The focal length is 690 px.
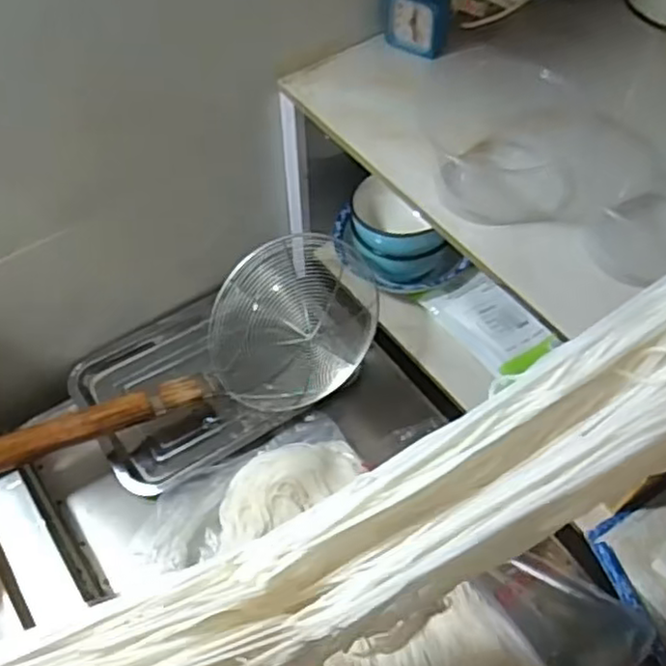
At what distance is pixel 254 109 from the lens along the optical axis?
2.861 ft

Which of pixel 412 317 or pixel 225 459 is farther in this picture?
pixel 412 317

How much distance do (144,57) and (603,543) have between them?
68.5cm

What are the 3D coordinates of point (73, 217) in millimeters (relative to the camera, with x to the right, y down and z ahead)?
(-272, -119, 739)

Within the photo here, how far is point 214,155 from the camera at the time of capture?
34.14 inches

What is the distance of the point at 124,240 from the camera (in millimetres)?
795

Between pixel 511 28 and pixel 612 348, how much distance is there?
22.16 inches

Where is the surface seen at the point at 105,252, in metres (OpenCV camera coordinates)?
(-0.253, -0.088, 0.780)

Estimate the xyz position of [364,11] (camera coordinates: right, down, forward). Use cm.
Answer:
(3.4, -34.6, 78.8)

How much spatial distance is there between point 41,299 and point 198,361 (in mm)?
184

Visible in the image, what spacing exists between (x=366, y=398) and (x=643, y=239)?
0.345 meters

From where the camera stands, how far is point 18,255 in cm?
70.0

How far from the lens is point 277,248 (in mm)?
839

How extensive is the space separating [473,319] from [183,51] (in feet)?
1.439

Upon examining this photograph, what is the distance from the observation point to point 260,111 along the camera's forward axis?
874mm

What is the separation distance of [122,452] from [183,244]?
0.269 metres

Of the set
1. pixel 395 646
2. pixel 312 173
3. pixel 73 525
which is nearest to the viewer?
pixel 395 646

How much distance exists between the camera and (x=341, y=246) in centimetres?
84.0

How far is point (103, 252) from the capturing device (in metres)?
0.778

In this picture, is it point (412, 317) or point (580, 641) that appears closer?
point (580, 641)

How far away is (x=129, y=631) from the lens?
38.8cm

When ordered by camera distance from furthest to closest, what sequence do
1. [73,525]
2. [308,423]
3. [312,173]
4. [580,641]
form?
[312,173] > [308,423] > [73,525] > [580,641]

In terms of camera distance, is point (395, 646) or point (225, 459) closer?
point (395, 646)
